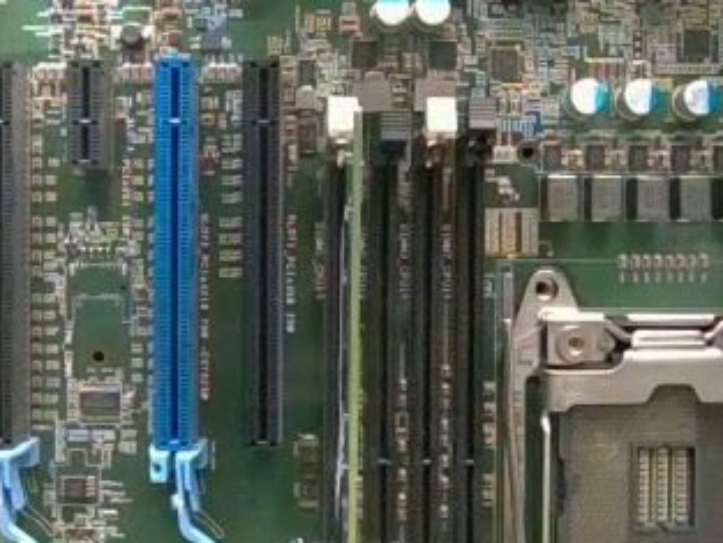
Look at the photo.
The estimated depth of pixel <407, 116> from the camera is 20.0 cm.
Pixel <458, 42> lies at roughly 21.9 cm from the camera.
Measured in 3D, the distance from the motherboard near <82, 338> to the CPU socket near <666, 477> is 14.5 cm.
The camera depth at the CPU socket near <666, 477> is 22.5 cm.
Looking through the camera, the motherboard near <82, 338> is about 21.8 cm away.
The camera depth at pixel <47, 278> is 21.7 cm.
Measured point to point, pixel <282, 273> and pixel <54, 430> are 6.8 cm apart.
The direct distance between pixel <458, 42> and pixel <476, 539> works out to 12.0 cm.
